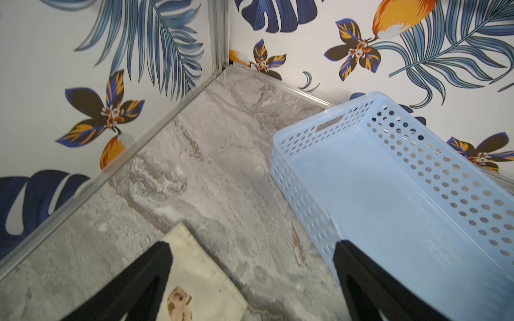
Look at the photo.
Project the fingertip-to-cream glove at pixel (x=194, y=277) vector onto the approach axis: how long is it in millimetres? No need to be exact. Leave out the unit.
66
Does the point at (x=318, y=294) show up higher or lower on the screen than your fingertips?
lower
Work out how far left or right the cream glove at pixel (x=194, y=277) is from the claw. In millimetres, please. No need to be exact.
70 left
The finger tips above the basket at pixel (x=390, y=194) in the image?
no
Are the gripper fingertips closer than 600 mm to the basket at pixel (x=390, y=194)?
yes
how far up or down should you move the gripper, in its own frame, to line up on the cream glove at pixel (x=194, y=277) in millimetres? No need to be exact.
135 down
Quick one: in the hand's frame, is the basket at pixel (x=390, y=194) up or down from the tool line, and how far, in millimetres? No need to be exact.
119 down
